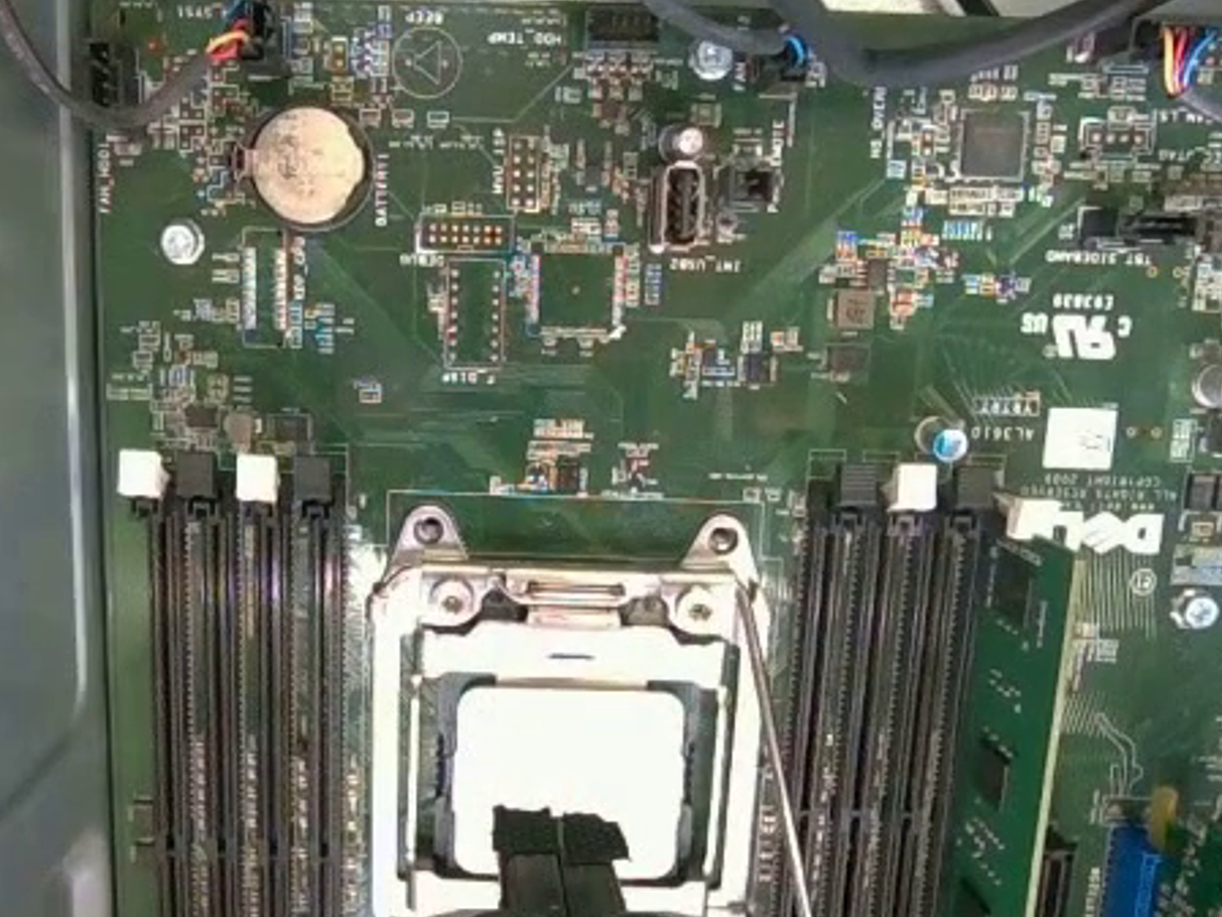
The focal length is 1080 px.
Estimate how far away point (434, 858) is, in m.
0.214
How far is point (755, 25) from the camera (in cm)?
19.0
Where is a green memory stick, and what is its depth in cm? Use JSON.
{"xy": [1016, 730], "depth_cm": 18.9}
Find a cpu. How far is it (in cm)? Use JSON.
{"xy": [567, 765], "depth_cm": 20.6}
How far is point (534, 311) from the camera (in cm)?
20.1
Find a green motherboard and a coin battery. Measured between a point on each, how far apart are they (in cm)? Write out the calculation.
Green motherboard: pixel (526, 322), depth ≈ 20.1 cm
Coin battery: pixel (311, 167), depth ≈ 19.0 cm
Gap in the image plane ≈ 4.6 cm
Depth gap = 20.1 − 19.0 = 1.1 cm
Total distance = √(gap in the image plane² + depth gap²) = √(4.6² + 1.1²) = 4.7 cm
